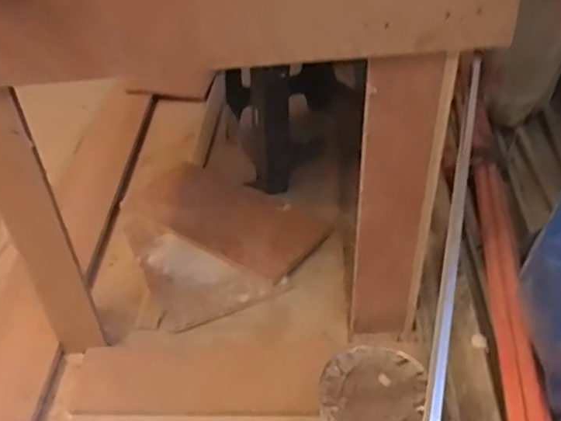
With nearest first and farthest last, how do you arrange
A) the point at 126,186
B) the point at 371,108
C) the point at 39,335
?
the point at 371,108 < the point at 39,335 < the point at 126,186

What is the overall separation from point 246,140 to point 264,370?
0.868 meters

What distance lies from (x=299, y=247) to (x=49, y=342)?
1.945 feet

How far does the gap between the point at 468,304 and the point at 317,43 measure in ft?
1.877

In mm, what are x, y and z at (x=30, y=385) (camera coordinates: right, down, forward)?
(-475, 332, 1096)

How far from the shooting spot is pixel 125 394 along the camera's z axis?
1.117 metres

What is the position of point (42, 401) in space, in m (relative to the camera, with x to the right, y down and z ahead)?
(-0.467, 0.373, 1.129)

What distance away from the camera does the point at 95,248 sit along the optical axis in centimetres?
150.6

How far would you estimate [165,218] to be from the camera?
1.640 meters

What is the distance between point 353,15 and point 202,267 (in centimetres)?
72.8

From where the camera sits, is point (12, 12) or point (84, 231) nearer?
point (12, 12)

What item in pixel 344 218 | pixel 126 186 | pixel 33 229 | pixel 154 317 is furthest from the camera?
pixel 126 186

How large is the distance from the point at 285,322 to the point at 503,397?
47.8cm

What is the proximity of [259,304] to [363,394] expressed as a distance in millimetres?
441

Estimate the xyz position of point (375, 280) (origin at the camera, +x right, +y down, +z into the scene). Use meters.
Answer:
(0.177, 0.131, 1.139)

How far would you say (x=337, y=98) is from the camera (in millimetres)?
1815

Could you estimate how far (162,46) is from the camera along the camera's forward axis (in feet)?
2.827

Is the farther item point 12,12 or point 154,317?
point 154,317

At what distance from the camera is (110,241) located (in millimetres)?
1505

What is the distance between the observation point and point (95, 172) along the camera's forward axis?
175.7 cm

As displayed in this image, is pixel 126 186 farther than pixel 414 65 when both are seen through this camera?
Yes

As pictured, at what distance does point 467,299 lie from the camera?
112.4 centimetres

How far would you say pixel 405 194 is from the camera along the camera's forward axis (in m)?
1.003
